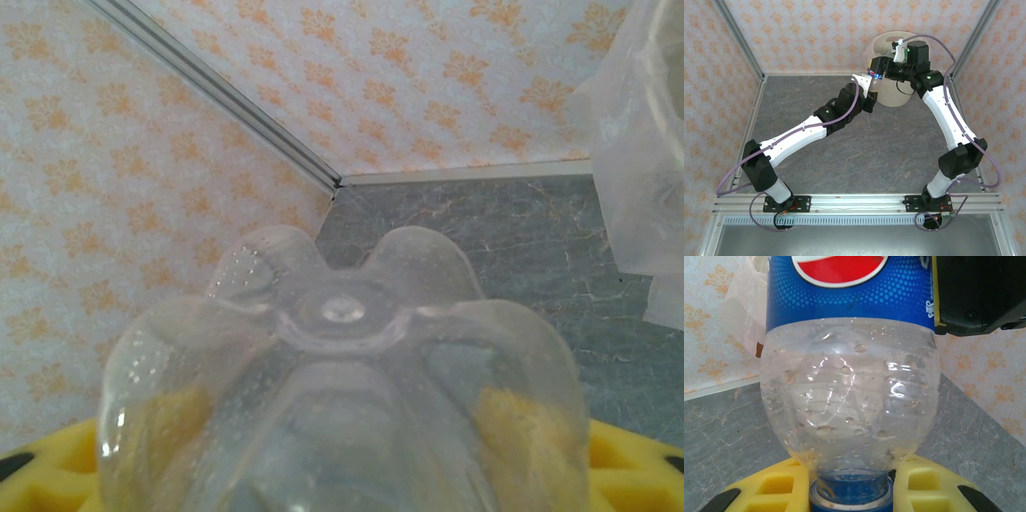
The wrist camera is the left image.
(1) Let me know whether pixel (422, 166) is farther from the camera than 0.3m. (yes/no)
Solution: yes
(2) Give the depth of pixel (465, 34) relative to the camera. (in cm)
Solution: around 43.3cm
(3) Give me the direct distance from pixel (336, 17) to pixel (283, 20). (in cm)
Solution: around 8.0cm
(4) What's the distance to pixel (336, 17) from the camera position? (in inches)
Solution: around 19.2in
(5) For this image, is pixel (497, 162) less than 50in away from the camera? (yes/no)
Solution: yes
